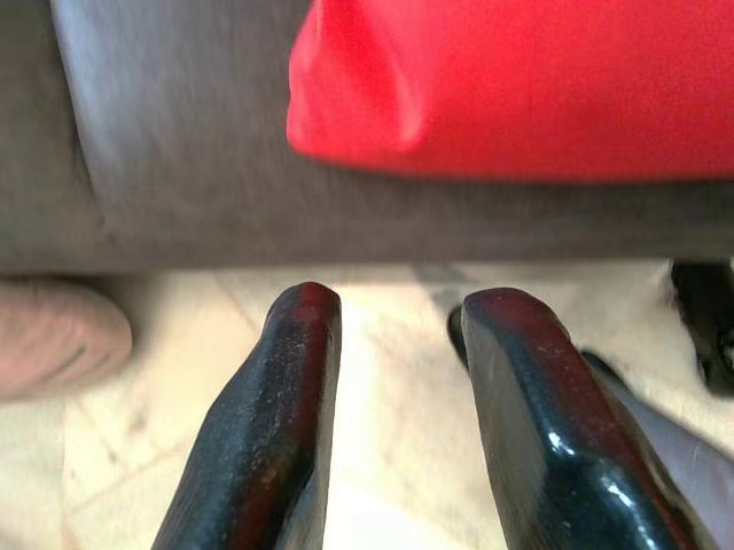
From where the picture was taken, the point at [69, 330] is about 56.7cm away.
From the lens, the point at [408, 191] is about 26.1cm away.
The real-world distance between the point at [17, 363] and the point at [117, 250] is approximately 32.8cm.
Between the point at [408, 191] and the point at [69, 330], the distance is 50.8cm.
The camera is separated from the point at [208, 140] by 25.9cm.
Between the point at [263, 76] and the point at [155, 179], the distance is 9.6cm.
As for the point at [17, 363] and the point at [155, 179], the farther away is the point at [17, 363].
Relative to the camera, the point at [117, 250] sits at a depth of 33.4cm.
